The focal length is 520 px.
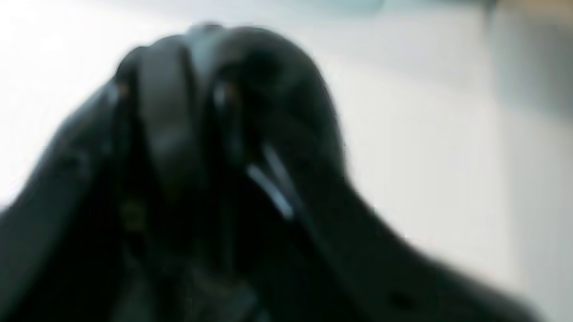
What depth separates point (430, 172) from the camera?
41.0 cm

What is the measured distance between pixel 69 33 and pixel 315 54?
0.697ft

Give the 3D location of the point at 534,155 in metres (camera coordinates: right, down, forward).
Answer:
(0.184, -0.006, 0.435)

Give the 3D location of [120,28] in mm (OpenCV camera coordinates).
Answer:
(-144, -115, 429)

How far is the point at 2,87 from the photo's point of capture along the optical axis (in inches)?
14.74

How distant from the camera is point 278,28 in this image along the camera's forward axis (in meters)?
0.463

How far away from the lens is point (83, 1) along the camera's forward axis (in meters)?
0.440

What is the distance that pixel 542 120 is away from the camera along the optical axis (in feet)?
1.499

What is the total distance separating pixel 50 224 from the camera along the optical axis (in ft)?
0.224

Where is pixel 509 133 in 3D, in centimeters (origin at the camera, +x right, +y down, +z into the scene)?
(17.0, -2.3, 44.3)

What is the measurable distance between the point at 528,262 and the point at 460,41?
0.206m

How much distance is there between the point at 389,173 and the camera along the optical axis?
40.2 cm

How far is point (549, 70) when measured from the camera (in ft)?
1.613

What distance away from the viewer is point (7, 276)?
0.191 ft

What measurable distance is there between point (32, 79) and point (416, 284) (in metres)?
0.394

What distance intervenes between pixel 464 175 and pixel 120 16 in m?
0.307
